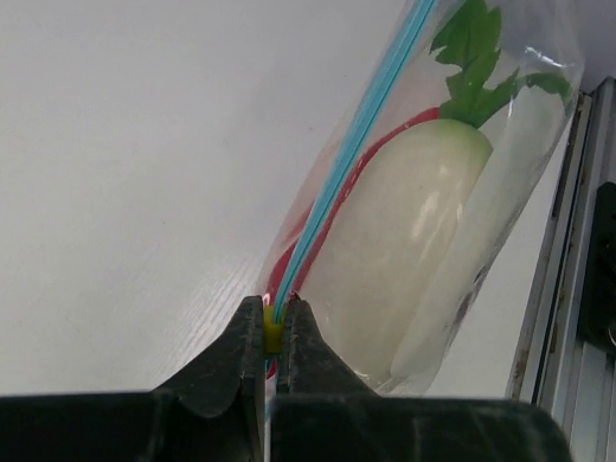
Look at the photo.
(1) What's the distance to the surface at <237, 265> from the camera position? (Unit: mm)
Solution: The camera is 338 mm from the surface at <237, 265>.
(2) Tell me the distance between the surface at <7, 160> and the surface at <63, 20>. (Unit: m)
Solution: About 0.163 m.
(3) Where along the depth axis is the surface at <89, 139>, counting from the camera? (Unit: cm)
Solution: 36.0 cm, roughly.
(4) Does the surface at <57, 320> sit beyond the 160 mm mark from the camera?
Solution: yes
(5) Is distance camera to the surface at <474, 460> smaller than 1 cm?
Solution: no
